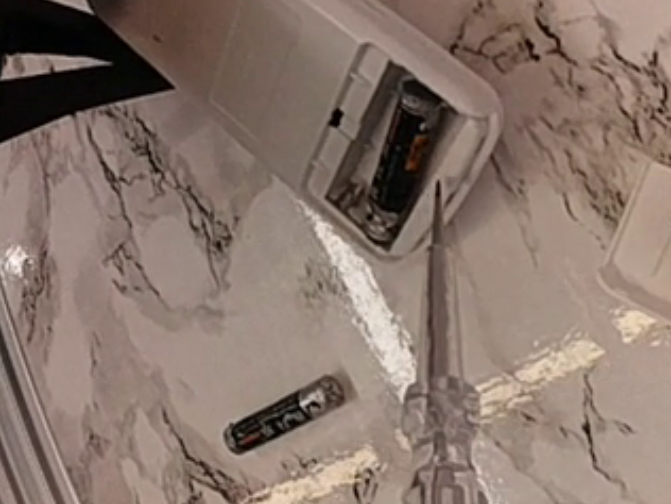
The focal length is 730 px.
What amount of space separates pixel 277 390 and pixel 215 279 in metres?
0.042

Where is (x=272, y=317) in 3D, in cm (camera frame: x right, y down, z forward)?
(-2.0, 2.0, 22.6)

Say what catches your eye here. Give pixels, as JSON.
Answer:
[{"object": "rod", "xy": [440, 447]}]

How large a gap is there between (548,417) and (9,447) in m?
0.237

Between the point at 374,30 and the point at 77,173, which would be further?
the point at 77,173

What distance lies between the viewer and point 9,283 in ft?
0.975

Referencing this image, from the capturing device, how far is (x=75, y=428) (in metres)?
0.274

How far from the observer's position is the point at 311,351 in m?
0.219

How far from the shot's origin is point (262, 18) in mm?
168

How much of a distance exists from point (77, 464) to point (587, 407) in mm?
200

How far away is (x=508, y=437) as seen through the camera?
0.188 m

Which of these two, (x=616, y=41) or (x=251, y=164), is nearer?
(x=616, y=41)

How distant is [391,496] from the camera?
0.205m

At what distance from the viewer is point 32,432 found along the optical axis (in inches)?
11.39

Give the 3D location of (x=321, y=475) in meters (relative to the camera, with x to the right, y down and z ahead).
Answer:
(-0.005, 0.068, 0.217)

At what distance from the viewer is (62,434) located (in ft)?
0.914

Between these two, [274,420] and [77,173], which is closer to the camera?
[274,420]

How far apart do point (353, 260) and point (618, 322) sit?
3.06 inches
